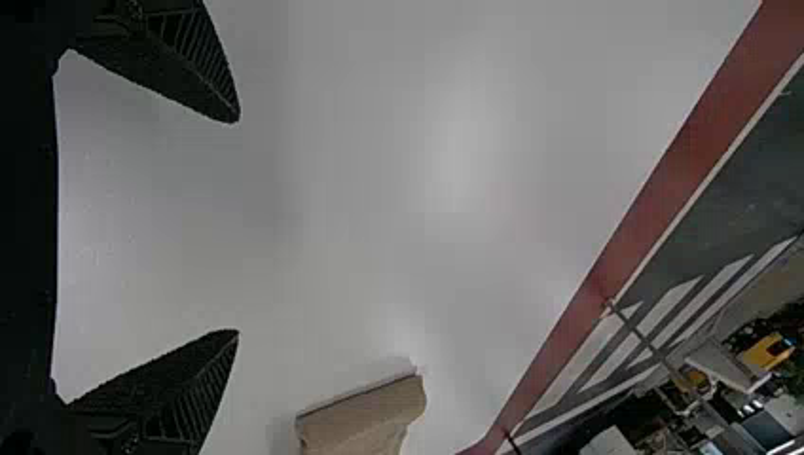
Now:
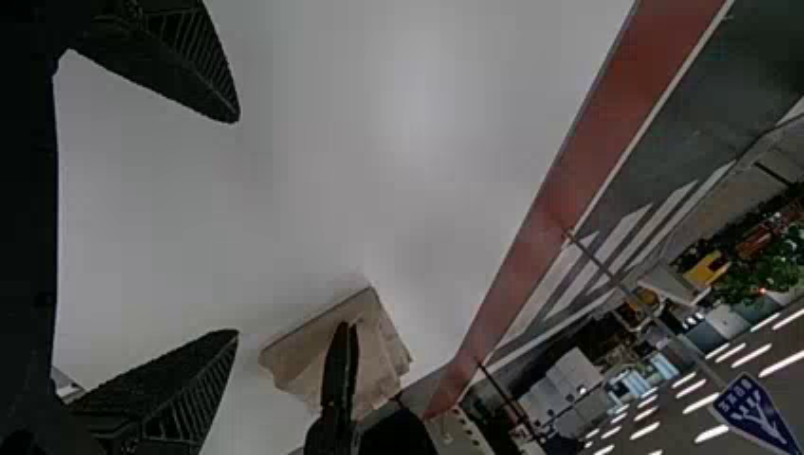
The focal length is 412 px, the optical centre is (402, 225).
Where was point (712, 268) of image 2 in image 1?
[771, 351]
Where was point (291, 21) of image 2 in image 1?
[346, 113]
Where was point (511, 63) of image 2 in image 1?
[568, 152]
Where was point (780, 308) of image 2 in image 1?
out of view
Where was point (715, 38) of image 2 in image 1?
[772, 113]
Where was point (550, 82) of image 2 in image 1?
[608, 170]
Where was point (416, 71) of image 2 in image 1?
[469, 159]
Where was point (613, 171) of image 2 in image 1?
[659, 241]
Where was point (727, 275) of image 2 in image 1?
[789, 362]
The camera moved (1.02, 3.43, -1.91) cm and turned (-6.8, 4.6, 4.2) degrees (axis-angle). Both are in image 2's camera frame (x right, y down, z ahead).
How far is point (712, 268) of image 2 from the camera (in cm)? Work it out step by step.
Match in image 1: (771, 351)
Lens distortion: small
With the camera's turn undone = (771, 351) rotated by (6.8, -4.6, -4.2) degrees = (713, 269)
Parallax in x = 713 - 712 = 1 px, too small to triangulate
Depth by eye ~ 749.3 cm
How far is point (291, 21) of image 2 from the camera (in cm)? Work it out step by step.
Match in image 1: (346, 113)
Lens distortion: small
With the camera's turn undone = (346, 113) rotated by (6.8, -4.6, -4.2) degrees = (298, 62)
Parallax in y = 62 - 21 = 41 px
Pixels from centre = 62 - 225 = -163 px
Depth = (focal length * move down - pixels from centre * move ahead) / parallax = (412 * 3.43 - (-163) * (-1.91)) / 41 = (1413.16 - 311.33) / 41 = 1101.83 / 41 = 26.9 cm
